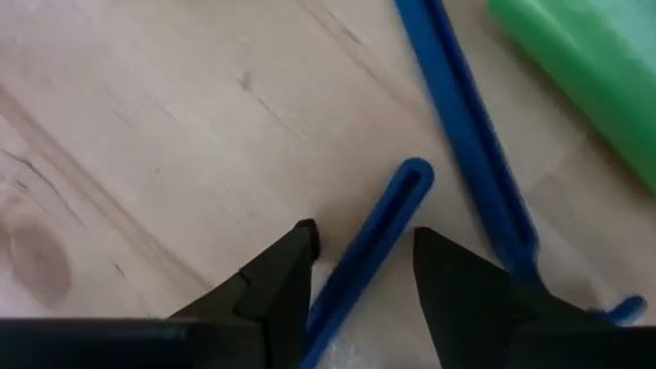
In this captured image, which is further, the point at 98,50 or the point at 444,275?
the point at 98,50

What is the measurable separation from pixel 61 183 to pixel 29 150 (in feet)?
0.046

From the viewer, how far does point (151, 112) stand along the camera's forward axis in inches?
4.26

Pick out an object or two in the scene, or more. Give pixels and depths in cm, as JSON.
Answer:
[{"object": "blue razor handle", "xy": [379, 221], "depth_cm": 10.2}, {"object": "green mini bottle", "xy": [604, 67], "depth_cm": 8.7}]

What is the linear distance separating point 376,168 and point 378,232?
0.018 m

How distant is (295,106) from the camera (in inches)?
4.21

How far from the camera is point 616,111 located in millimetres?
90

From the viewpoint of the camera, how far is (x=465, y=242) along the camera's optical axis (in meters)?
0.105

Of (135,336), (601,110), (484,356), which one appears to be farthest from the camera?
(601,110)

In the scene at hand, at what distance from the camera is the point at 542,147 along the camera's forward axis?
0.344 ft

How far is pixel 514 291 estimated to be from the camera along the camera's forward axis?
67 mm

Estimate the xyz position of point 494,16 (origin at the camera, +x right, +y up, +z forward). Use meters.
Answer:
(0.047, 0.048, 0.105)

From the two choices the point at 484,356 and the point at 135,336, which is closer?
the point at 135,336

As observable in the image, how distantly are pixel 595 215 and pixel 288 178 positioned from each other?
8.8cm

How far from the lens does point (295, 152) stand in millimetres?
107

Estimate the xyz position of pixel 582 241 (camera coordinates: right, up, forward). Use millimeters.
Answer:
(72, -16, 104)

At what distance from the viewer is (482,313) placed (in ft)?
0.218

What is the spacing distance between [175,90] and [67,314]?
73 mm
